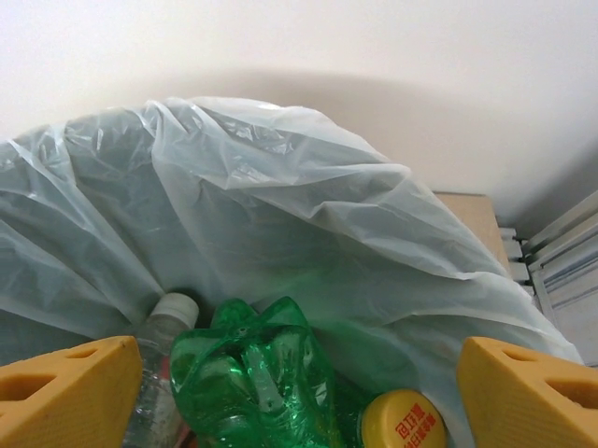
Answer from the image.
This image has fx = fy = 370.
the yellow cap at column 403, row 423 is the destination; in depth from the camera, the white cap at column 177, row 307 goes closer
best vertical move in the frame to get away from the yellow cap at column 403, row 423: up
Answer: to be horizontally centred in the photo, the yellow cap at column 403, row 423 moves left.
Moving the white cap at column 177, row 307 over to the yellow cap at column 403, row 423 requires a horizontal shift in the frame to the right.
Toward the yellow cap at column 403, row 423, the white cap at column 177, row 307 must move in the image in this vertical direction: down.
